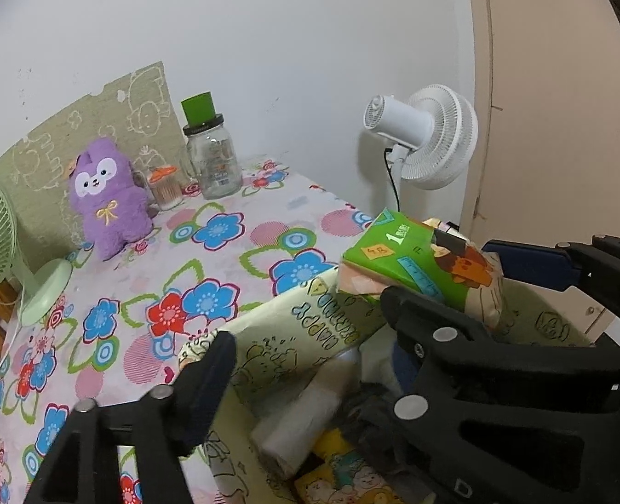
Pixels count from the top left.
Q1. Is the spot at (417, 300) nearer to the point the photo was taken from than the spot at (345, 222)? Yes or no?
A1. yes

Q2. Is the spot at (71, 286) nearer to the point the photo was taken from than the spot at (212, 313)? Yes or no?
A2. no

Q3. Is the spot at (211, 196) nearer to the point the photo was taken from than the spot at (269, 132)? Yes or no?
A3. yes

